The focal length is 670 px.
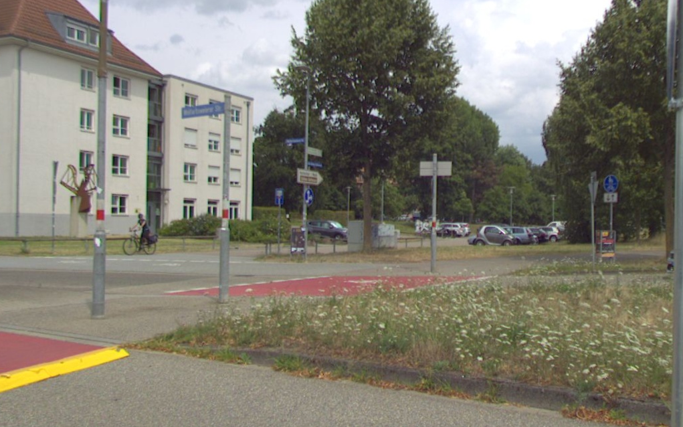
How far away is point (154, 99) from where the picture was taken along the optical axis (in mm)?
52575

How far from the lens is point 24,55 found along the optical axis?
42.1 m

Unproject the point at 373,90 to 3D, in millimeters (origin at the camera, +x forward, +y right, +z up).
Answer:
(27483, 1364, 4906)

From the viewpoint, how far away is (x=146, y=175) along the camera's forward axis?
5061cm

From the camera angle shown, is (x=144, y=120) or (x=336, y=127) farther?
(x=144, y=120)

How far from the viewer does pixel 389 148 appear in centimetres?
2626

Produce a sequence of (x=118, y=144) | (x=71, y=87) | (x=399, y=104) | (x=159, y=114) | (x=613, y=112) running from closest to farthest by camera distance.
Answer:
(x=613, y=112)
(x=399, y=104)
(x=71, y=87)
(x=118, y=144)
(x=159, y=114)

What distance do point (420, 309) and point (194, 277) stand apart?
9.75 metres

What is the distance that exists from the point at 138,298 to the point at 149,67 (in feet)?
137

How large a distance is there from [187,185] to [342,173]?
1167 inches

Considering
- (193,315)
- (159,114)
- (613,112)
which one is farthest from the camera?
(159,114)

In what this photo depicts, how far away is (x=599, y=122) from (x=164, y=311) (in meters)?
17.6

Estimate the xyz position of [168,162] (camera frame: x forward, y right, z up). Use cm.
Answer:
(5272, -1320, 376)

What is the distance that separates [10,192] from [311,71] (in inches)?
949

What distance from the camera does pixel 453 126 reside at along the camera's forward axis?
2607 centimetres

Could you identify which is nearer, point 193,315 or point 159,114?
point 193,315

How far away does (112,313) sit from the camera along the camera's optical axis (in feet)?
33.0

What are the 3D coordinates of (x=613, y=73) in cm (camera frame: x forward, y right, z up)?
(2293, 967, 483)

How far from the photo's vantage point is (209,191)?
56844 mm

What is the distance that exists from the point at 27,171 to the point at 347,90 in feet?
84.1

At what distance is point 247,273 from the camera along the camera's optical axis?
63.7 feet

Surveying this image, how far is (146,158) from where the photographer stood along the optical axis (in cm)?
5063

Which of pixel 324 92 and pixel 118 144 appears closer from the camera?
pixel 324 92
